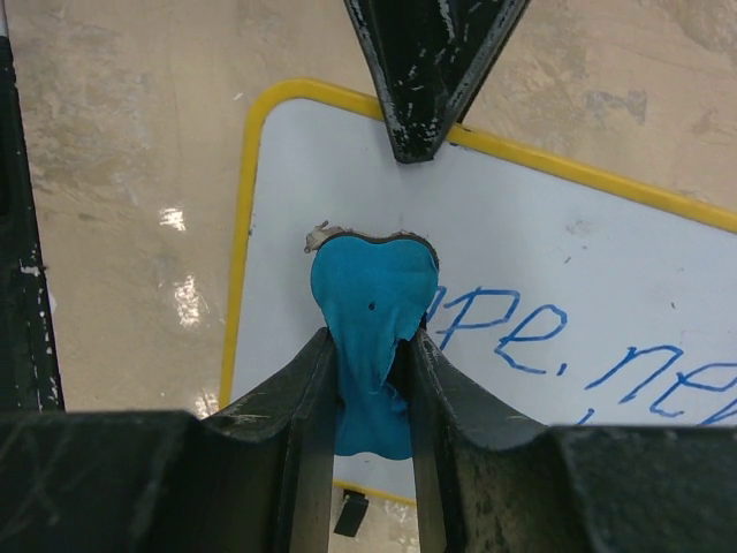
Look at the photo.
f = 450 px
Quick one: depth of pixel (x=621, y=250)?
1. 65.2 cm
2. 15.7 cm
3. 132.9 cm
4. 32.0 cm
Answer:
2. 15.7 cm
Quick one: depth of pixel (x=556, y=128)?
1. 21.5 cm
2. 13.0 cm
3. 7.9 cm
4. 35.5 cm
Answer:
4. 35.5 cm
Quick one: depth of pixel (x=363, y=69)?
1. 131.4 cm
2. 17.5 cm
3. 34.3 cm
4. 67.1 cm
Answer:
3. 34.3 cm
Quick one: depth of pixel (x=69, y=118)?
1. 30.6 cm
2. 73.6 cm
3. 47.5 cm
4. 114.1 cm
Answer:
1. 30.6 cm
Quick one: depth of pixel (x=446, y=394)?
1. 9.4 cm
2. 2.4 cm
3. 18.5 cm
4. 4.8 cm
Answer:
1. 9.4 cm
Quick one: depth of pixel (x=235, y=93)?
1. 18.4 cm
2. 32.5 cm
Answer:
2. 32.5 cm
